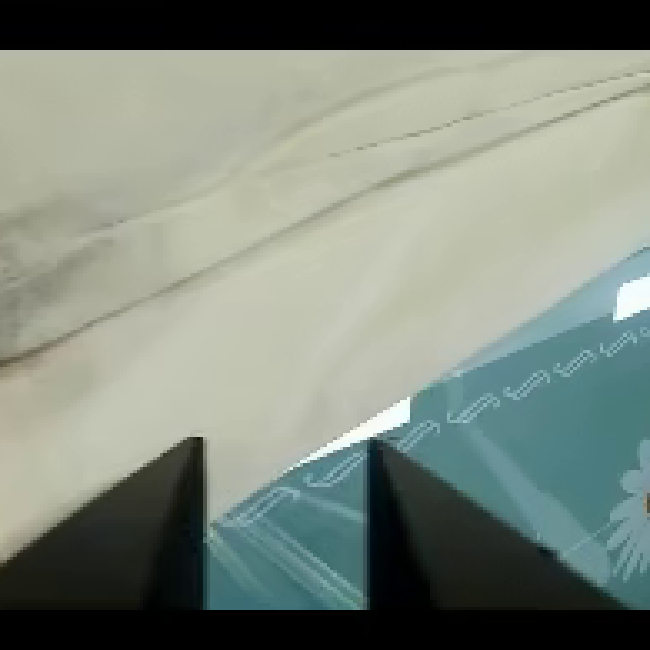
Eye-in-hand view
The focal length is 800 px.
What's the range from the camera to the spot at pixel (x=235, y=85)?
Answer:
The camera is 8.2 inches from the spot at pixel (x=235, y=85).
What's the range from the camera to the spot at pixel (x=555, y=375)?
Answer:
The camera is 14.0 inches from the spot at pixel (x=555, y=375).
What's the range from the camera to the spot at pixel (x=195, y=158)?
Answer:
The camera is 8.2 inches from the spot at pixel (x=195, y=158).
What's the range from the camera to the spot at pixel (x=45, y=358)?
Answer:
The camera is 7.7 inches from the spot at pixel (x=45, y=358).
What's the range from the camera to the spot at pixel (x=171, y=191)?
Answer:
The camera is 8.1 inches from the spot at pixel (x=171, y=191).
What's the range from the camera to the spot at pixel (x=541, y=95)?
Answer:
The camera is 11.5 inches from the spot at pixel (x=541, y=95).
